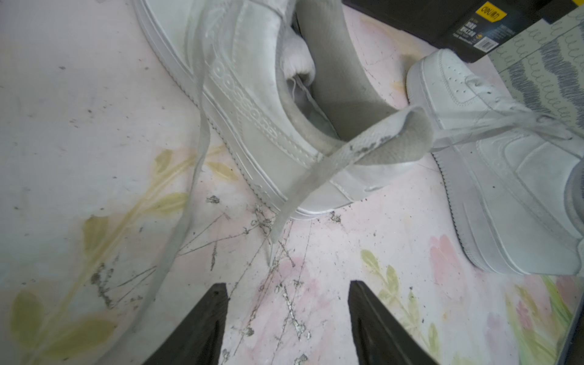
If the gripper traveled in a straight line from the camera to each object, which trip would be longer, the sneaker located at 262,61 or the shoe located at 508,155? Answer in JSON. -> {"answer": "the shoe"}
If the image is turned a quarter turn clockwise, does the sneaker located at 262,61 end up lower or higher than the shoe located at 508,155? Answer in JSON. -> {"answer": "higher"}
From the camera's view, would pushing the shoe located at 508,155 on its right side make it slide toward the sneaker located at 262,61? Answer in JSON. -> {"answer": "yes"}
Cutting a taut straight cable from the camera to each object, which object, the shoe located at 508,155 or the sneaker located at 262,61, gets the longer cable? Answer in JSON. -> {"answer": "the shoe"}
